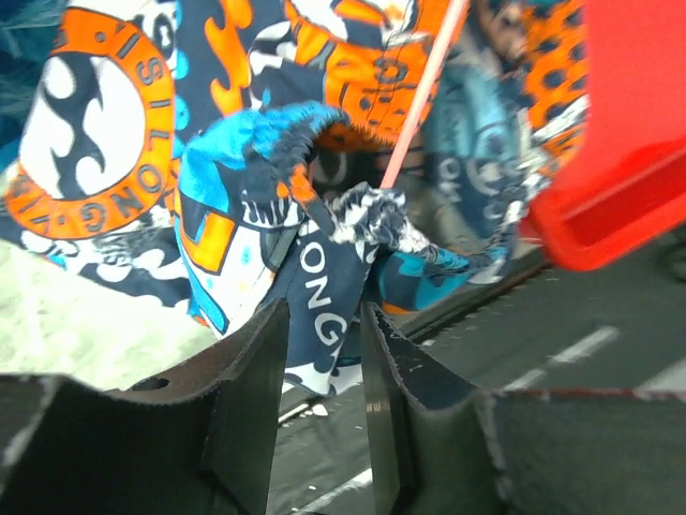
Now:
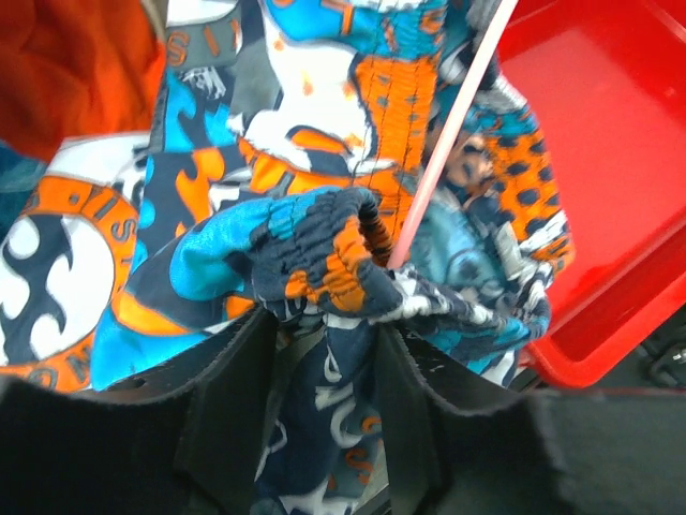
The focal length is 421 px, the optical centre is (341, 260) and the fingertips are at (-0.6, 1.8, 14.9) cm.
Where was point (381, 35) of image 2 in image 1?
out of view
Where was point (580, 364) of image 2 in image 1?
[587, 250]
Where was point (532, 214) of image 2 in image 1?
[554, 98]
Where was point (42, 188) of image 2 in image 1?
[68, 23]
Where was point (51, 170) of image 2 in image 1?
[73, 0]
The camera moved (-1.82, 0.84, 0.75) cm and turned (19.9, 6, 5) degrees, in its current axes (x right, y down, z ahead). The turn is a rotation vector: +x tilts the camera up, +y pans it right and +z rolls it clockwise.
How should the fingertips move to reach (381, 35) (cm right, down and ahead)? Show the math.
In image 1: out of view, so can't triangulate
Depth by eye ≈ 16.8 cm
Right of the camera = (x − centre x) × depth ÷ focal length = (381 − 341) × 16.8 ÷ 421 = 1.6 cm
Down from the camera = (y − centre y) × depth ÷ focal length = (35 − 260) × 16.8 ÷ 421 = -9.0 cm
Offset = (right, down, depth) − fingertips = (1.6, -9.0, 16.8) − (-0.6, 1.8, 14.9) = (2.2, -10.8, 1.9) cm
If I closed now, would that point be between the fingertips? no
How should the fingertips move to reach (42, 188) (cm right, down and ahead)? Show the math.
In image 1: (68, 23)
Lens distortion: small
With the camera's turn undone = (68, 23) rotated by (-19.9, -6, -5) degrees = (24, 204)
Disparity in x = 24 − 42 = -18 px
Pixels from centre = 24 − 341 = -317 px
Depth = (focal length × move right − pixels from centre × move ahead) ÷ disparity = (421 × (-1.82) − (-317) × 0.75) ÷ (-18) = (-766.22 − (-237.75)) ÷ (-18) = -528.47 ÷ (-18) = 29.4 cm
Right of the camera ≈ -21.2 cm
Down from the camera ≈ -5.1 cm
Offset = (right, down, depth) − fingertips = (-21.2, -5.1, 29.4) − (-0.6, 1.8, 14.9) = (-20.6, -6.9, 14.5) cm
If I closed now, would that point be between the fingertips? no
